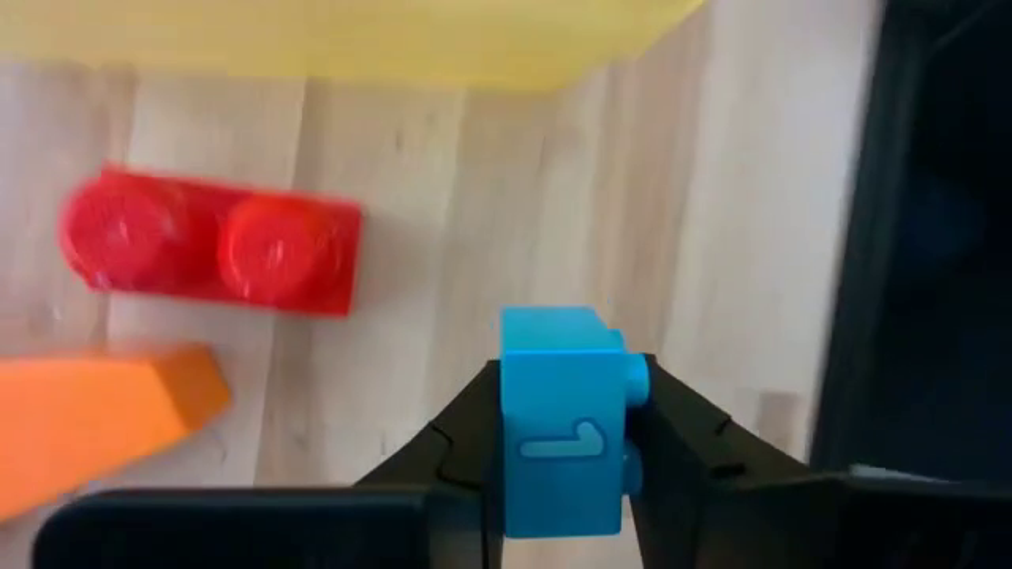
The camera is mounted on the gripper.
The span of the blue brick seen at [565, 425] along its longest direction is 4.1 centimetres.
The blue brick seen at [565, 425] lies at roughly 8.0 centimetres from the camera.
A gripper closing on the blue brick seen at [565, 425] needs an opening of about 1.9 centimetres.
